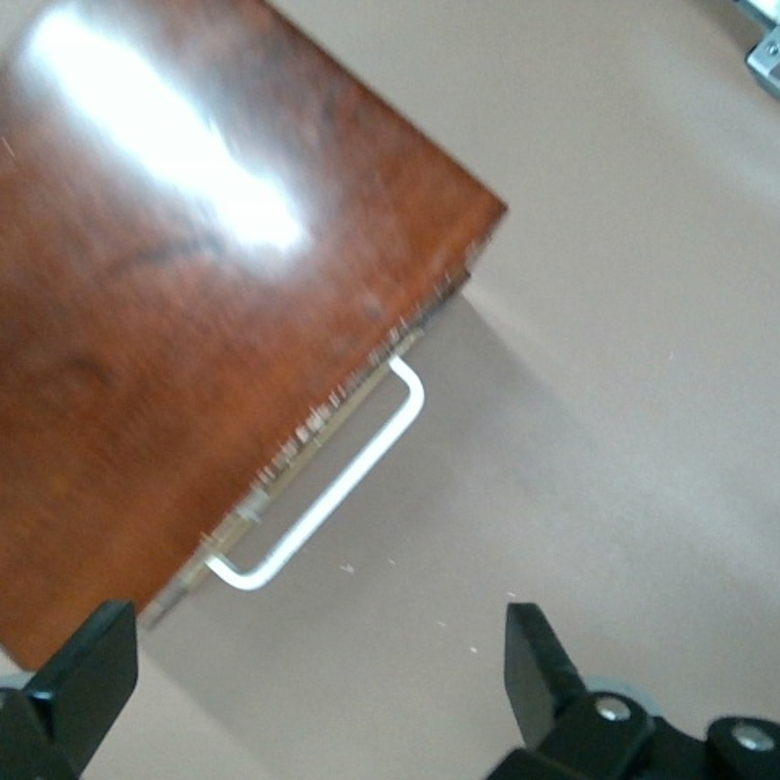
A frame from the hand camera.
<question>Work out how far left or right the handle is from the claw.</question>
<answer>Left by 0.083m</answer>
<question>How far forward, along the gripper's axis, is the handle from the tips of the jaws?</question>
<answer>0.350m</answer>
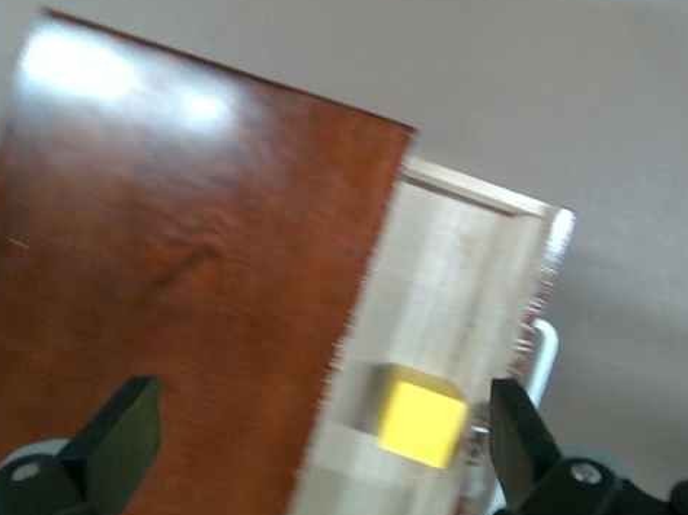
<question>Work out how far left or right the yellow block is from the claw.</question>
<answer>Right by 0.056m</answer>
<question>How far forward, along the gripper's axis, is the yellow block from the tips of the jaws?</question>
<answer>0.227m</answer>
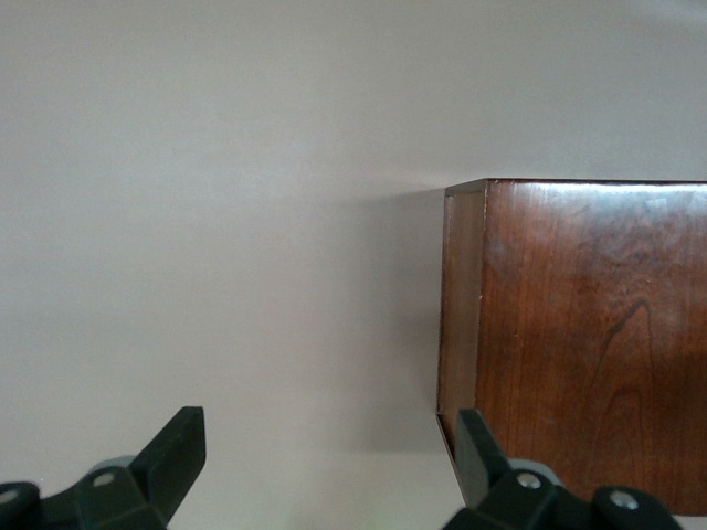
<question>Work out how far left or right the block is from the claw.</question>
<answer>Right by 0.221m</answer>
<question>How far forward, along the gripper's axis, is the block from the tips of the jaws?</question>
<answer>0.252m</answer>
